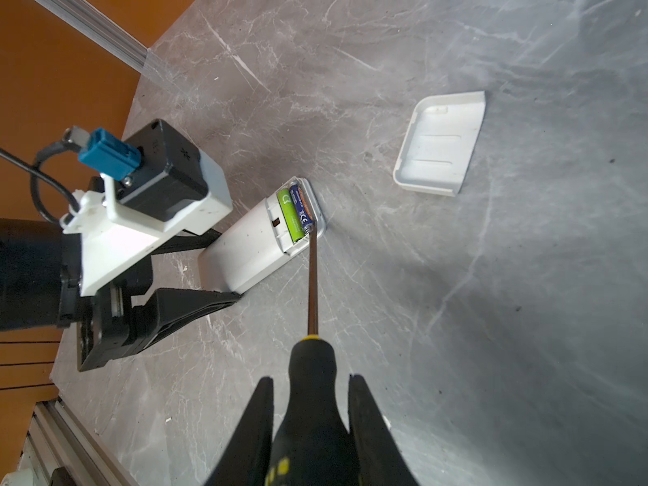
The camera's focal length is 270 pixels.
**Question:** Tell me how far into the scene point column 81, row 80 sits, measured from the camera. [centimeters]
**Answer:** 54.3 cm

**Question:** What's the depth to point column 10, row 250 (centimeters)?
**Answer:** 12.8 cm

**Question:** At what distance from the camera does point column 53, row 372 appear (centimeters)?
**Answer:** 47.6 cm

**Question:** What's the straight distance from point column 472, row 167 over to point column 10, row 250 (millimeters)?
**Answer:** 245 mm

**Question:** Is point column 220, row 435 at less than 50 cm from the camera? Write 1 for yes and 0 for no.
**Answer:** 1

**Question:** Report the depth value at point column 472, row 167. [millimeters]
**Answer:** 156 mm

